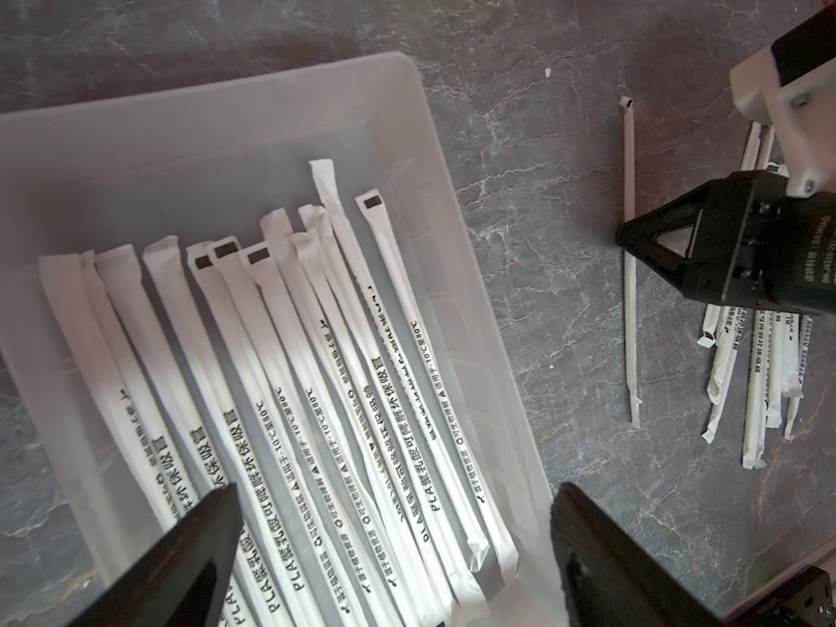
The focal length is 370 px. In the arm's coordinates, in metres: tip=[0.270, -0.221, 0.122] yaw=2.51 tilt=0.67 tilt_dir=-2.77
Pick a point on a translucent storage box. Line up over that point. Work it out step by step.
Translucent storage box: pixel (100, 175)
Going straight down, the gripper lands at: (314, 415)
Error right in the picture ≈ -0.097 m
Error up in the picture ≈ 0.107 m
Picture right, in the arm's axes = (cos(yaw), sin(yaw)) = (cos(2.51), sin(2.51)) = (-0.807, 0.590)
Picture up, in the arm's axes = (-sin(yaw), cos(yaw)) = (-0.590, -0.807)
Move = error right · picture right + error up · picture up = -0.097 · (-0.807, 0.590) + 0.107 · (-0.590, -0.807) = (0.015, -0.144) m
Target = tip + move = (0.270, -0.221) + (0.015, -0.144) = (0.285, -0.365) m
Length of the move = √(0.015² + (-0.144)²) = 0.145 m
Lined up to begin with (within 0.02 m)? 0.145 ≥ 0.02, so no
